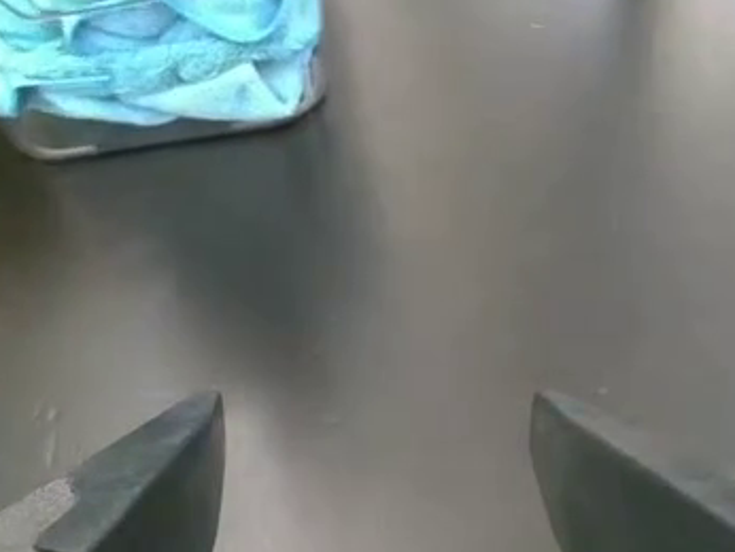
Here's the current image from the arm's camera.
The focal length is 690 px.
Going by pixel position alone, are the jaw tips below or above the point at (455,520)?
In the shot, the jaw tips are above the point at (455,520).
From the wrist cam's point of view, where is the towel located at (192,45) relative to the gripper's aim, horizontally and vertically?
About 0.056 meters left and 0.062 meters up.
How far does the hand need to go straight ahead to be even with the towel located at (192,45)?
About 0.171 meters.
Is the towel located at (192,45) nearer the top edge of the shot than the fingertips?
Yes.
